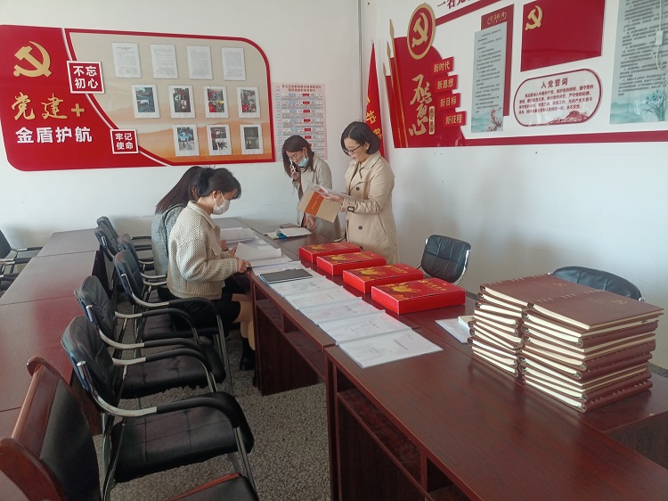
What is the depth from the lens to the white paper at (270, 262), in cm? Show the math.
Edge pixels: (250, 265), (290, 258)
Physical size across the line of sight ~ 25.1 cm
Apparent size = sqrt((290 - 250)**2 + (265 - 258)**2) = 41 px
Focal length ~ 520 px
Distance = focal length * physical size / apparent size = 520 * 25.1 / 41 = 318.3 cm
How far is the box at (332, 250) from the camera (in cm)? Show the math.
Edge pixels: (299, 255), (360, 247)
Physical size across the line of sight ~ 39.1 cm
Apparent size = sqrt((360 - 299)**2 + (255 - 247)**2) = 62 px
Distance = focal length * physical size / apparent size = 520 * 39.1 / 62 = 327.9 cm
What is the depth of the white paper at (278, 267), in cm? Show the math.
Edge pixels: (252, 271), (302, 264)
Physical size across the line of sight ~ 29.2 cm
Apparent size = sqrt((302 - 252)**2 + (271 - 264)**2) = 50 px
Distance = focal length * physical size / apparent size = 520 * 29.2 / 50 = 303.7 cm
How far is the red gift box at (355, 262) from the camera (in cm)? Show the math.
Edge pixels: (317, 267), (385, 258)
Physical size across the line of sight ~ 38.6 cm
Apparent size = sqrt((385 - 317)**2 + (267 - 258)**2) = 69 px
Distance = focal length * physical size / apparent size = 520 * 38.6 / 69 = 290.9 cm
